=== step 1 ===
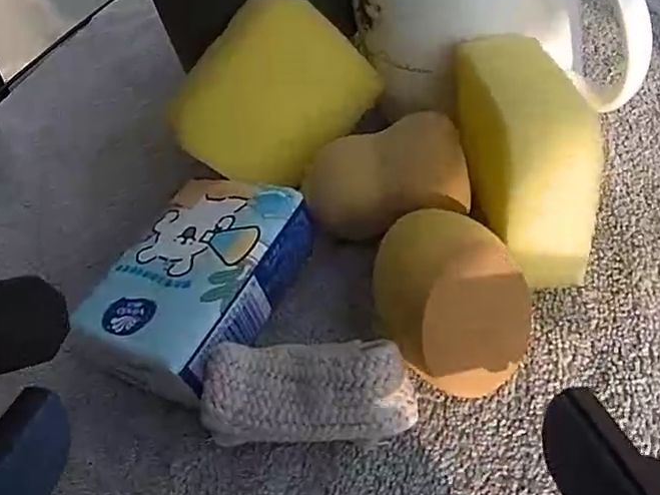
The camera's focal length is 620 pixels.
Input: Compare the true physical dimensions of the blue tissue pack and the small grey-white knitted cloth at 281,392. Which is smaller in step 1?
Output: The small grey-white knitted cloth
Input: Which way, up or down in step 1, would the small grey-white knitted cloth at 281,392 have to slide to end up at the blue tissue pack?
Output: Up
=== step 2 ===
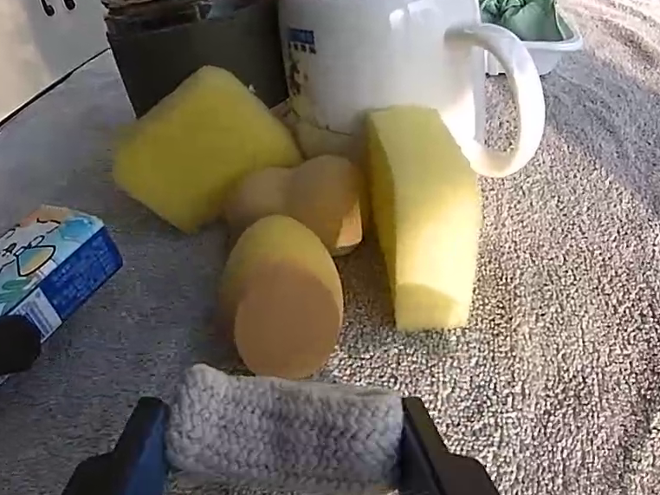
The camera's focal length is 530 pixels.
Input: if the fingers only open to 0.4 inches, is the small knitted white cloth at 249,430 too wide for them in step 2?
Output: Yep
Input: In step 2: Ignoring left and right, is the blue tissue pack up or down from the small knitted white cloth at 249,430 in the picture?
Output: Up
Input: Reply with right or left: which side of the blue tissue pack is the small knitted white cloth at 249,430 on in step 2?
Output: Right
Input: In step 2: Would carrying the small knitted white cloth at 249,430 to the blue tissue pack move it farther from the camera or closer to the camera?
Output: Farther
